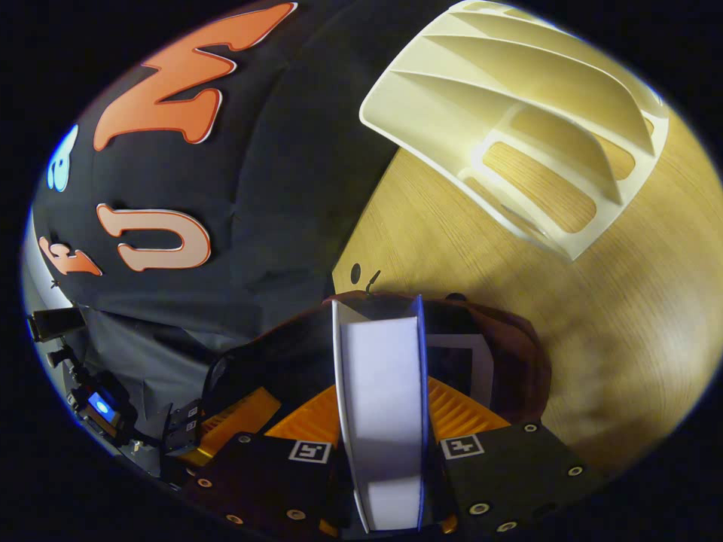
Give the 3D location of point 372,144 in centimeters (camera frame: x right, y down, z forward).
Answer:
(1.8, -28.4, 42.1)

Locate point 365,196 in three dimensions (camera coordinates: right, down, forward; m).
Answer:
(0.008, -0.199, 0.550)

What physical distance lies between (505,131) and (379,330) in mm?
332

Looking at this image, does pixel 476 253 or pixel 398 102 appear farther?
pixel 476 253

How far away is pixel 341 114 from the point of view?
340 mm

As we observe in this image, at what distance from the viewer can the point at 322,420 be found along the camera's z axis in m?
0.092

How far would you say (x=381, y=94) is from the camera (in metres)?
0.200

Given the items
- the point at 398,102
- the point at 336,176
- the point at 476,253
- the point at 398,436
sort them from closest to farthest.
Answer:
the point at 398,436, the point at 398,102, the point at 476,253, the point at 336,176

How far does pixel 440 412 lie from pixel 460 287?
0.246 metres

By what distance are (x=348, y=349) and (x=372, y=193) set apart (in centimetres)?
51.6

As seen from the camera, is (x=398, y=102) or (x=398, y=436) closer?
(x=398, y=436)

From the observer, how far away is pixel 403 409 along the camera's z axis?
87 mm

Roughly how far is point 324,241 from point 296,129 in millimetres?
339

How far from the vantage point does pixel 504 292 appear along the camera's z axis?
9.70 inches

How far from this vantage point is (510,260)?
9.59 inches

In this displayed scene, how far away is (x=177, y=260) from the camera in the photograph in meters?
0.482

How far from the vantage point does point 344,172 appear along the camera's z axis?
45.7cm

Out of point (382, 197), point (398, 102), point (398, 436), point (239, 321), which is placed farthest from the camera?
point (239, 321)

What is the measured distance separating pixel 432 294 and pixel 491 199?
0.181m

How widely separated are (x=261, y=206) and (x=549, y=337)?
530mm

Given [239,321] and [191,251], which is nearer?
[191,251]

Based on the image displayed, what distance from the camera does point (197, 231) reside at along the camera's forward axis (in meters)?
0.433

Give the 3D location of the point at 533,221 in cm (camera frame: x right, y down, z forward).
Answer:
(18.9, -6.4, 21.4)
